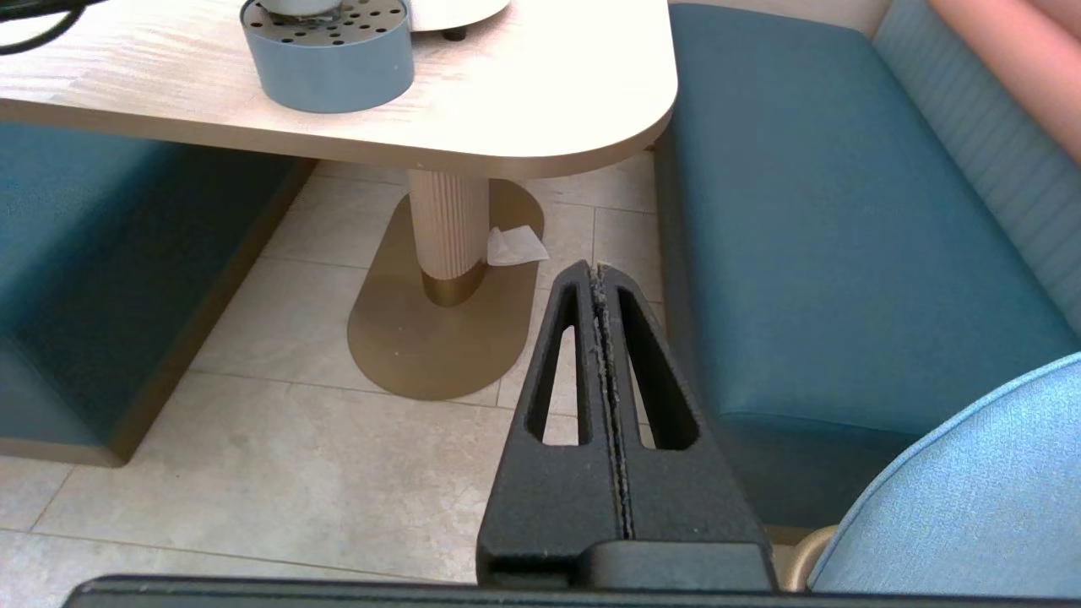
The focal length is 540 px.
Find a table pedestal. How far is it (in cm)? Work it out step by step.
Pixel: (444, 305)
Opposite edges: (367, 274), (532, 301)
Span in pixels = sqrt((532 - 367)**2 + (301 - 274)**2) = 167 px
Actual span ~ 38.2 cm
Distance from the camera = focal length * actual span / span in pixels = 540 * 38.2 / 167 = 123.5 cm
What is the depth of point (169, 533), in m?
0.871
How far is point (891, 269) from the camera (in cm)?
74.9
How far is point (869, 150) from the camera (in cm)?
93.6
